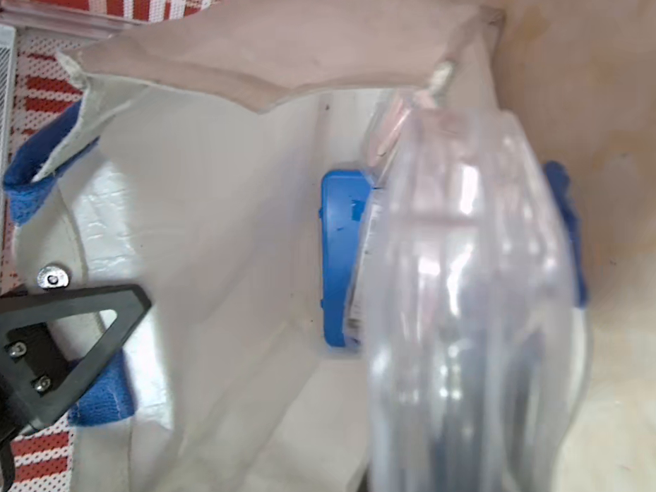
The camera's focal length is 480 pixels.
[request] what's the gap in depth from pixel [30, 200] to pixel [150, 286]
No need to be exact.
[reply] 4 centimetres.
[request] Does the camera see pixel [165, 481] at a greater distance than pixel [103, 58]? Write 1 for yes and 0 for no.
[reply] 1
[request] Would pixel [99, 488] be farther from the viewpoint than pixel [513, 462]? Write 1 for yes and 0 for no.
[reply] 1
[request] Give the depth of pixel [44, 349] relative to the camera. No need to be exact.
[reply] 29 centimetres.
